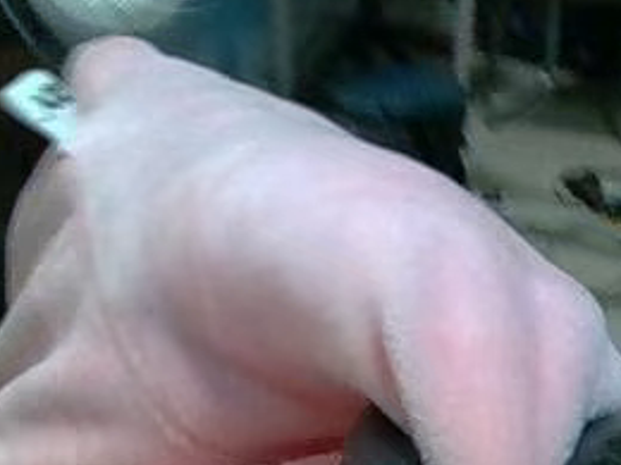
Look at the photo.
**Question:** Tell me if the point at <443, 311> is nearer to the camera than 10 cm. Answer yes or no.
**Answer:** yes

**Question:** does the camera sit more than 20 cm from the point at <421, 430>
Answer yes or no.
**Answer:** no

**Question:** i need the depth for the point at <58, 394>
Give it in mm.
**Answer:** ~130 mm

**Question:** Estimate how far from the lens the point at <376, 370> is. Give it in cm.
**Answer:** ~8.2 cm

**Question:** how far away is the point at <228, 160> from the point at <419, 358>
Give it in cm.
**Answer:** ~5.7 cm

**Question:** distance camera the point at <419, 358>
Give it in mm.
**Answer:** ~77 mm

